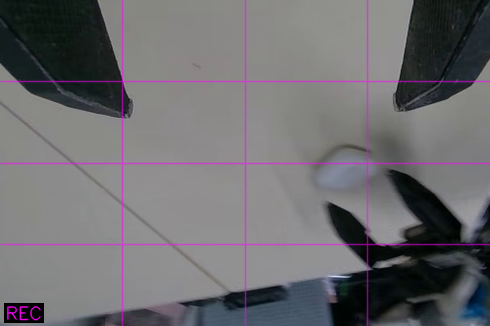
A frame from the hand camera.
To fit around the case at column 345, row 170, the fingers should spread 0.061 m.
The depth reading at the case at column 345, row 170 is 0.357 m.
